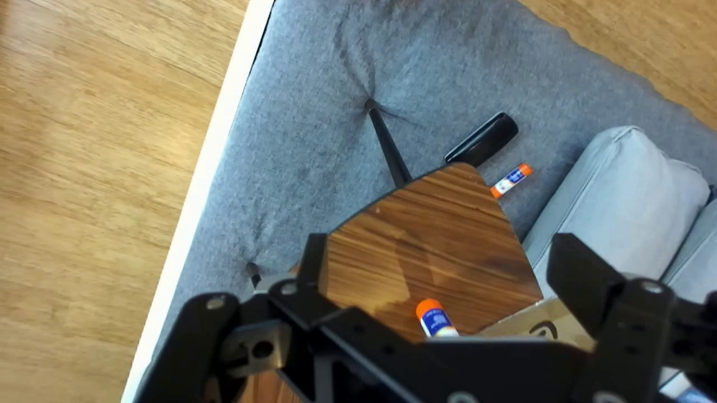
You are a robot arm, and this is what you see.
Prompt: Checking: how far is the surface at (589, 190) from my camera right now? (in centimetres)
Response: 83.1 cm

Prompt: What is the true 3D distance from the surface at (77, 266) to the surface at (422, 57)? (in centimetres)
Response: 125.4 cm

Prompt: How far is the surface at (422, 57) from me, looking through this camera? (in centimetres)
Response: 80.7 cm

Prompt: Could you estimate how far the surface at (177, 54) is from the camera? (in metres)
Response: 1.157 m

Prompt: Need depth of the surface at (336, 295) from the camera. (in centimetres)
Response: 39.8 cm

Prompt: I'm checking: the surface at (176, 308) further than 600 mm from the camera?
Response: yes

